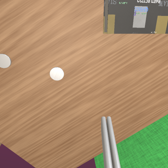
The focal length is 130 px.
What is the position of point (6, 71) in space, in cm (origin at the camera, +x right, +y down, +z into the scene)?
(-11.2, -1.7, 19.6)

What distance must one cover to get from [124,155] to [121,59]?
52.0 cm

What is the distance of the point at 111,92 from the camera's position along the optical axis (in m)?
0.230

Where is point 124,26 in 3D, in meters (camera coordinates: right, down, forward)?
(0.056, -0.078, 0.169)

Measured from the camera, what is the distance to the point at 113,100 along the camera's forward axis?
0.237m

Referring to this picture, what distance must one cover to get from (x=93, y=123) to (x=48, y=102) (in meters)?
0.095

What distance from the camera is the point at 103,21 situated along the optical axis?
0.184 m

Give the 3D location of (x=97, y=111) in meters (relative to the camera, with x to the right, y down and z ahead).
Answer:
(0.027, 0.053, 0.242)

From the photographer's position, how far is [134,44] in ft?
0.662

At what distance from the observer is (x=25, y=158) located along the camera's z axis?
263 millimetres

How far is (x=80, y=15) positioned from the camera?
178mm

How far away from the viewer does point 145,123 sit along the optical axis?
269 mm

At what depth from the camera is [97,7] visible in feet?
0.579

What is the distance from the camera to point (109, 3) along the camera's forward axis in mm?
157
